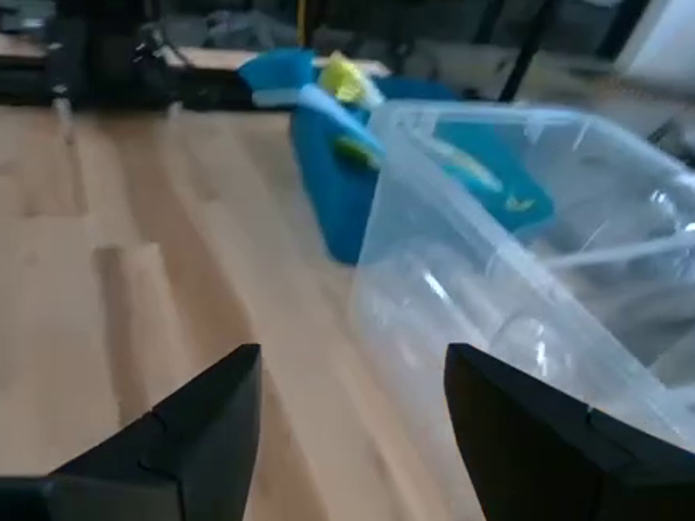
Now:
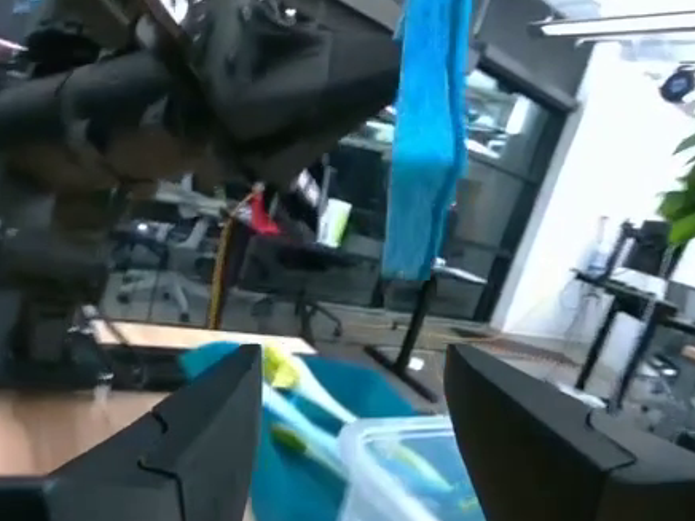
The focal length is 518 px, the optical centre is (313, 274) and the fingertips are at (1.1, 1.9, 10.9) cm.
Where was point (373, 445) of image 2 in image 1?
[410, 132]
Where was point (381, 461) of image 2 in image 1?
[428, 153]
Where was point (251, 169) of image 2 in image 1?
out of view
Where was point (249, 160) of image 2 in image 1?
out of view
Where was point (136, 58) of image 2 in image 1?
out of view
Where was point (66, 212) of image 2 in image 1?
out of view
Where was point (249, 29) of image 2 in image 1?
out of view
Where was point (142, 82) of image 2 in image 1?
out of view
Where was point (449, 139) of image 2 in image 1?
out of view
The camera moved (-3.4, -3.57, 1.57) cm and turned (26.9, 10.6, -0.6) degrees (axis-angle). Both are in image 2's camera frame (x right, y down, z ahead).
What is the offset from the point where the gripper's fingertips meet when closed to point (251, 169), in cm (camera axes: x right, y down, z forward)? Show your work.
In image 1: out of view, so can't triangulate
Estimated depth: about 22.9 cm
Right of the camera = (x - centre x) * depth / focal length = (251 - 313) * 22.9 / 518 = -2.7 cm
Down from the camera = (y - centre y) * depth / focal length = (169 - 274) * 22.9 / 518 = -4.6 cm
Offset = (right, down, depth) - fingertips = (-2.7, -4.6, 22.9) - (1.1, 1.9, 10.9) = (-3.8, -6.5, 12.0) cm
Between the fingers? no
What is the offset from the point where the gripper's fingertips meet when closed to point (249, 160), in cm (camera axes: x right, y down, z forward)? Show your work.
In image 1: out of view, so can't triangulate
Estimated depth: about 22.1 cm
Right of the camera = (x - centre x) * depth / focal length = (249 - 313) * 22.1 / 518 = -2.7 cm
Down from the camera = (y - centre y) * depth / focal length = (160 - 274) * 22.1 / 518 = -4.9 cm
Offset = (right, down, depth) - fingertips = (-2.7, -4.9, 22.1) - (1.1, 1.9, 10.9) = (-3.8, -6.8, 11.2) cm
Between the fingers? no
